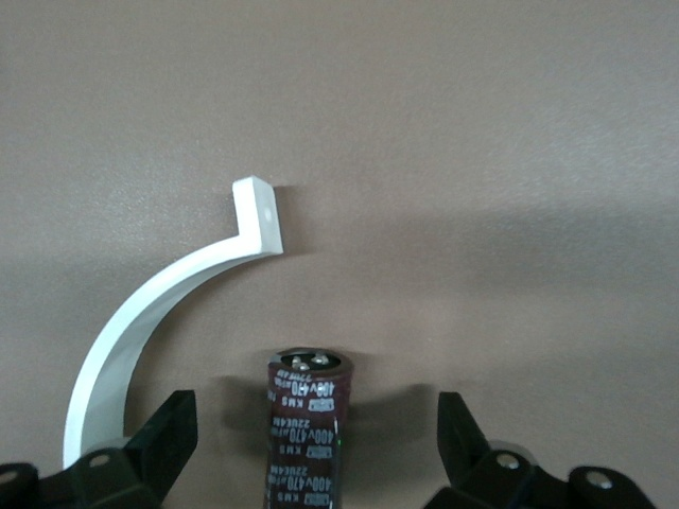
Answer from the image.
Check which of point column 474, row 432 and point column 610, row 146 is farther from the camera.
Point column 610, row 146 is the more distant one.
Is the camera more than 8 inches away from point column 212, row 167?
no
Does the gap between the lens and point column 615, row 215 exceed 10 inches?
no
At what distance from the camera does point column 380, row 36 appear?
That's 5.8 inches.
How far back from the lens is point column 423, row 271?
Close to 6.0 inches.
